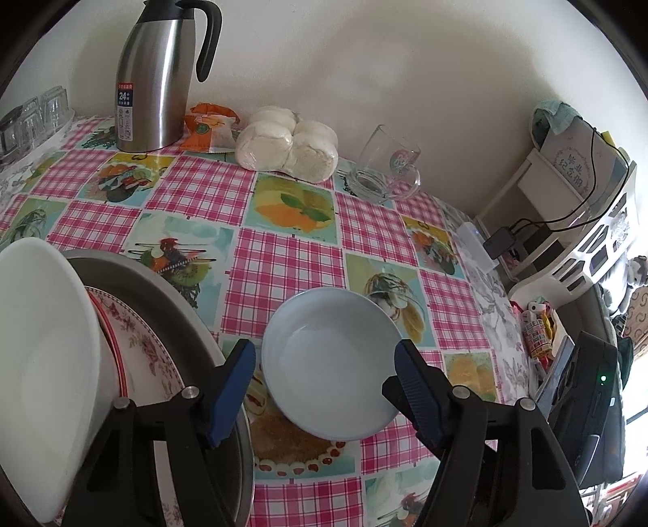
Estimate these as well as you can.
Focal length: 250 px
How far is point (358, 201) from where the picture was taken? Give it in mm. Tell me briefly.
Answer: Somewhere near 385mm.
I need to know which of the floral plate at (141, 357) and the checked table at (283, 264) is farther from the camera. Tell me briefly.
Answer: Looks like the checked table.
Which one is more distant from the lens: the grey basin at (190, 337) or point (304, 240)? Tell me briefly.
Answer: It's point (304, 240).
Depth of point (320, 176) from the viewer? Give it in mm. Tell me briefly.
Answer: Estimated at 347mm.
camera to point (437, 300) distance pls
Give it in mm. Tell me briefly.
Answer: It's 322mm away.
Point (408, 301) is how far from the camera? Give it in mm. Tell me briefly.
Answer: Point (408, 301) sits about 296mm away.
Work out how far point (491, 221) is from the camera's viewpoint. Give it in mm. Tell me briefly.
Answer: That's 595mm.
